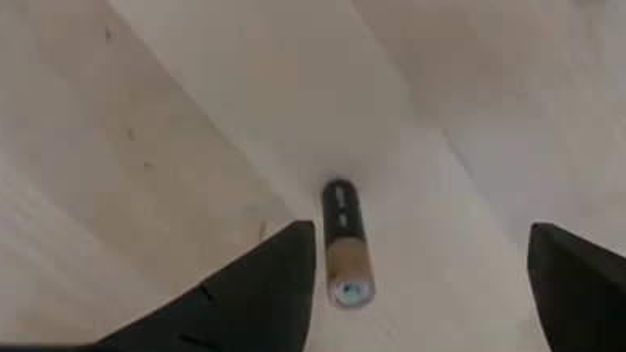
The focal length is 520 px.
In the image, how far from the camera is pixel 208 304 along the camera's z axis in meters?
0.071

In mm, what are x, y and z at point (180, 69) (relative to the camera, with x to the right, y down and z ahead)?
(-30, -25, 124)

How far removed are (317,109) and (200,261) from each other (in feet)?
0.175

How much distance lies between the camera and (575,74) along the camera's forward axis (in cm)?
12.5

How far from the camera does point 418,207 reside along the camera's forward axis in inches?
5.52

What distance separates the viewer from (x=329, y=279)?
0.108m

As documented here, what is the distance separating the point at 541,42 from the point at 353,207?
0.205ft

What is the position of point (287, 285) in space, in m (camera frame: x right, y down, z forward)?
(-0.004, 0.017, 0.083)

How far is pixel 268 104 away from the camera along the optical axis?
0.418 ft

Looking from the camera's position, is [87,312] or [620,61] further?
[87,312]

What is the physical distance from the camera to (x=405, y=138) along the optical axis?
132mm

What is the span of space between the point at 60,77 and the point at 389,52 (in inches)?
3.00

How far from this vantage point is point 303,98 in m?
0.127

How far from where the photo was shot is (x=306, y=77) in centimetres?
12.5

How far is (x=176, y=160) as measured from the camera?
134mm

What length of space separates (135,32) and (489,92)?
0.280 feet

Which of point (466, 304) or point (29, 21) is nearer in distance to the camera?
point (29, 21)

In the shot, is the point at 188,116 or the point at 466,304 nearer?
the point at 188,116

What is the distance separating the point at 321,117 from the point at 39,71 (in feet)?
0.212

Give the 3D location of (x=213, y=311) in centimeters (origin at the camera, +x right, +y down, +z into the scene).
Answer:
(-1.2, 1.7, 6.9)

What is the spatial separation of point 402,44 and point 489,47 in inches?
0.85
